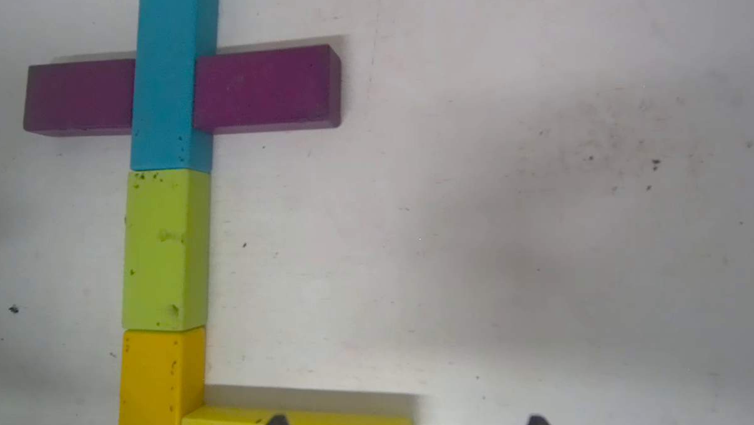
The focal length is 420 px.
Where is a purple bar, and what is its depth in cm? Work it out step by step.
Position in the image: (277, 89)
Edge pixels: (195, 94), (340, 85)
Size in the image = √((340 − 195)² + (94 − 85)²) = 145 px
True size ≈ 6.2 cm
Depth = focal length × true size / size in the image = 420 × 6.2 / 145 = 18.0 cm
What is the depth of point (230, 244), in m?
0.182
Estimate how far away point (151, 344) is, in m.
0.169
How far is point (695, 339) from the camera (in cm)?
14.3
